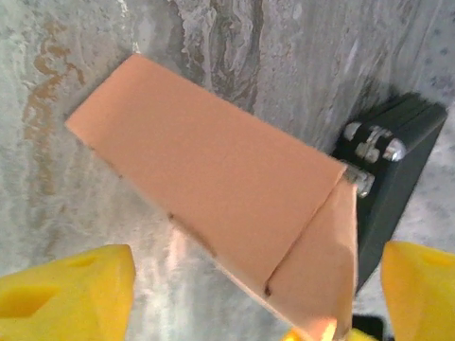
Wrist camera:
> What's the straight distance from the paper box at [268, 203] over to the black case at [385, 146] (centimeters)? No need to be exact.
28 cm
> What is the longest measurement of the paper box at [268, 203] (centimeters)? No need to be exact.
12 cm
> Could you tell me whether the paper box at [268, 203] would fit into a gap 2 cm wide?
no
